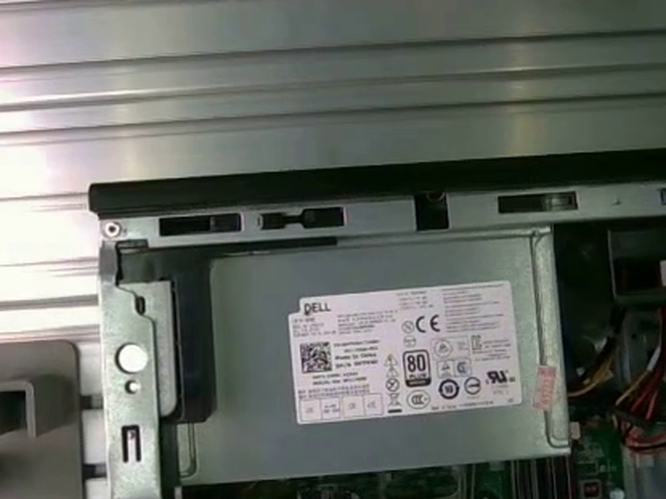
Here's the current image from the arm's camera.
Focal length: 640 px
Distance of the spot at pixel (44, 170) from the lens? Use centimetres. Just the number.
36.9

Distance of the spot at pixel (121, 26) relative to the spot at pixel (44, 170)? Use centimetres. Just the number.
9.9

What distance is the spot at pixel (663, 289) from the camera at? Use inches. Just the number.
9.1

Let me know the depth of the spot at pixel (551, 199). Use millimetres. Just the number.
218

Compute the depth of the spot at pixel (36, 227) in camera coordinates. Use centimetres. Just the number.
36.6

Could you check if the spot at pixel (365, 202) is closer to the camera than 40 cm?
yes

